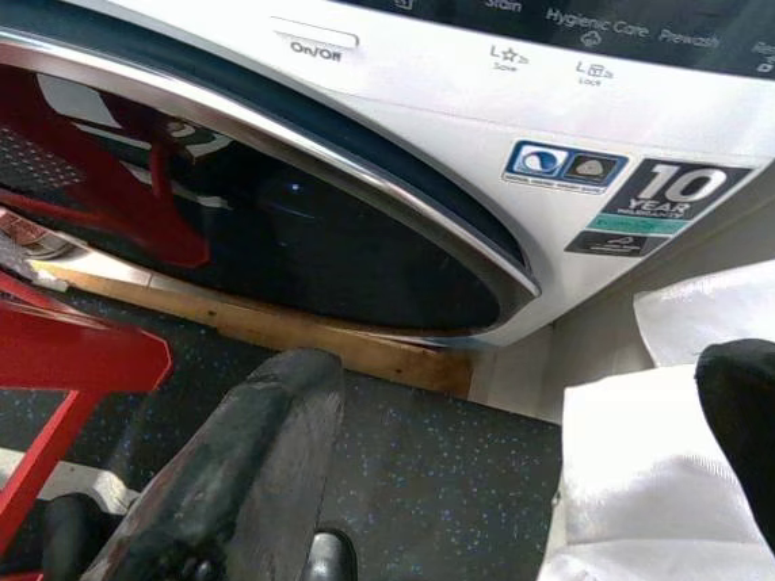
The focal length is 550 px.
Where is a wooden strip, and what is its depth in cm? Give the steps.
Location: (441, 371)
Edge pixels: (50, 273), (470, 378)
Apparent span = sqrt((470 - 50)^2 + (378 - 273)^2) = 433 px
Physical span ≈ 57.9 cm
Distance from the camera = focal length * physical span / apparent span = 550 * 57.9 / 433 = 73.5 cm
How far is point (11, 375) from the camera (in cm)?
42.8
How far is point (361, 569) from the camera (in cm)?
63.3
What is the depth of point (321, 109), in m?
0.207
